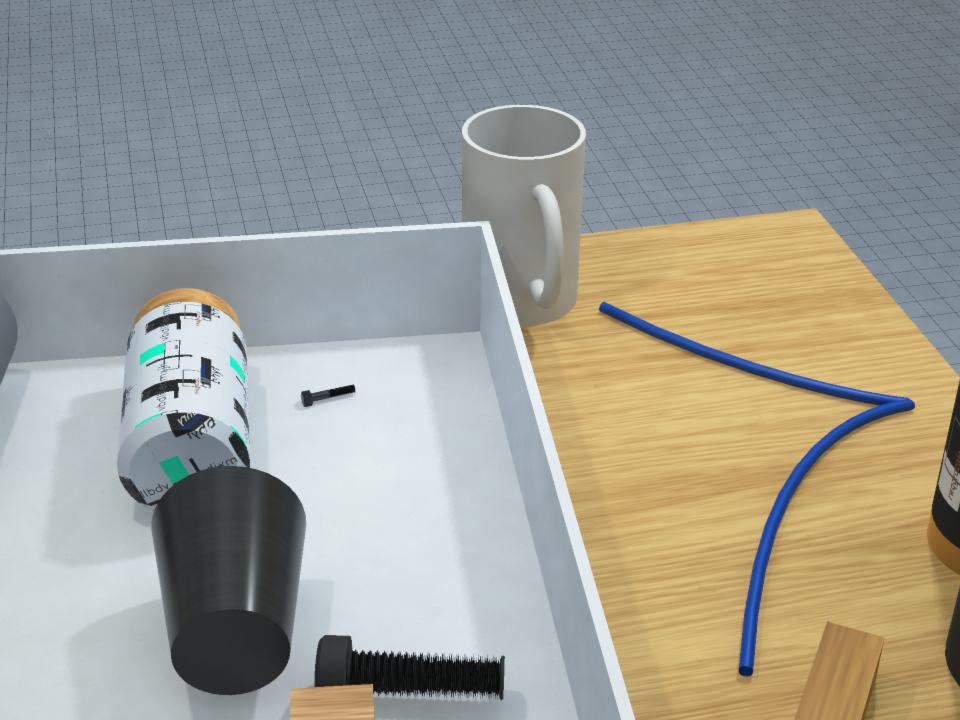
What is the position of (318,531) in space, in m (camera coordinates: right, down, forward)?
(-0.081, 0.086, 0.788)

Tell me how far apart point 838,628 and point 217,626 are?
0.273 m

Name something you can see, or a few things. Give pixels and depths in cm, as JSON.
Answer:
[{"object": "mug", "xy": [528, 201], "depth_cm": 90.4}]

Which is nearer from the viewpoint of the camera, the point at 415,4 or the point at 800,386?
the point at 800,386

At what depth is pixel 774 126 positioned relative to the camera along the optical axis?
263.4 centimetres

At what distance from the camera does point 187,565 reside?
26.68 inches

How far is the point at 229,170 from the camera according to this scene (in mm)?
2484

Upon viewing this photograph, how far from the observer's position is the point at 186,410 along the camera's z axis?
763 mm

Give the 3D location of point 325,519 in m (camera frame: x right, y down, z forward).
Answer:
(-0.078, 0.080, 0.796)

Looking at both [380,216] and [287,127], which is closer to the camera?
[380,216]

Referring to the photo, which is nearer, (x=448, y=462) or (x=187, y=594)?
(x=187, y=594)

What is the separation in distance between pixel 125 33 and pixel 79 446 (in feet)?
7.330

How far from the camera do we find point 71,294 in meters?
0.889

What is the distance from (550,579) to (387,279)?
0.245m

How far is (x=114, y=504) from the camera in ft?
2.638

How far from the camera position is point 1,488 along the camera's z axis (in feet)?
2.670

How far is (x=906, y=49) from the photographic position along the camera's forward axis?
114.48 inches

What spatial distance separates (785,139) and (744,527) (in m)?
1.887
